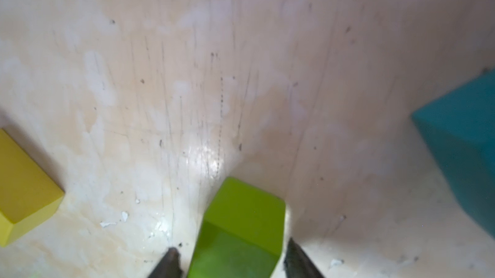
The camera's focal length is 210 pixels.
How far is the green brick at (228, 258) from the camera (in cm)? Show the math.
Actual size ≈ 2.9 cm
Endpoints: (195, 249), (272, 271)
Apparent size = √((272 - 195)² + (271 - 249)²) = 80 px
Depth = focal length × actual size / apparent size = 210 × 2.9 / 80 = 7.6 cm
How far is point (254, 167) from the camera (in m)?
0.094
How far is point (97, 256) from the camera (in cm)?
15.2
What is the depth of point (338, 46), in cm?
7.1
